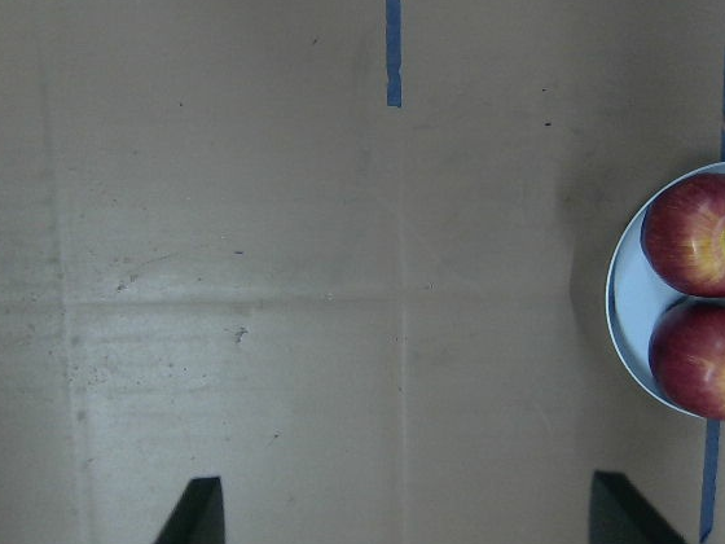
best vertical move in the frame to get closer to the apple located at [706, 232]: up
To align with the gripper, the apple must be shifted in the image frame to the left.
In image terms, to be aligned with the gripper, the plate located at [638, 297] must travel to the left.
